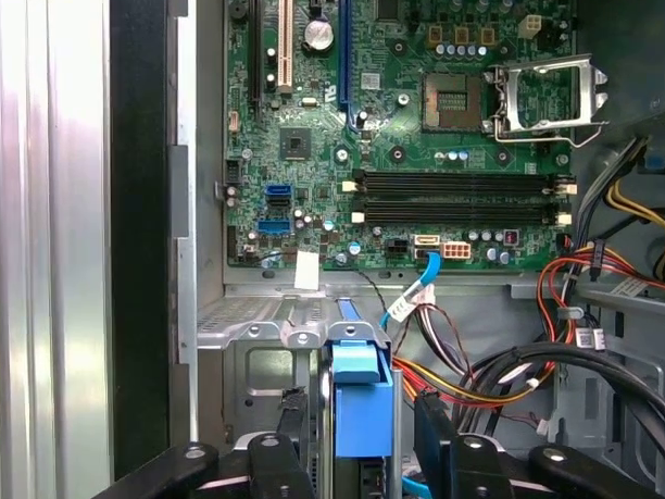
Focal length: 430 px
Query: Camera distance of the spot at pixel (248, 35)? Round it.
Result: 0.30 meters.
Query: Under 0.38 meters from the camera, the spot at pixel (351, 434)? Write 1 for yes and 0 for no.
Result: 1
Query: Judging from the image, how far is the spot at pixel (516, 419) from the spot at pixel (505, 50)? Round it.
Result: 0.27 meters.
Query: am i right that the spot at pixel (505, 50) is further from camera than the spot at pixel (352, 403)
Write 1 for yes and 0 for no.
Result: 1
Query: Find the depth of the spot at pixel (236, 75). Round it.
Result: 0.30 meters.
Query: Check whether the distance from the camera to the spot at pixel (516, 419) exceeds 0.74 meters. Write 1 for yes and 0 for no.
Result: 0
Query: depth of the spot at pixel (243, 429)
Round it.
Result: 0.32 meters.
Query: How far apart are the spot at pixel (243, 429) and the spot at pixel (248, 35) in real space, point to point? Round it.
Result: 0.28 meters.
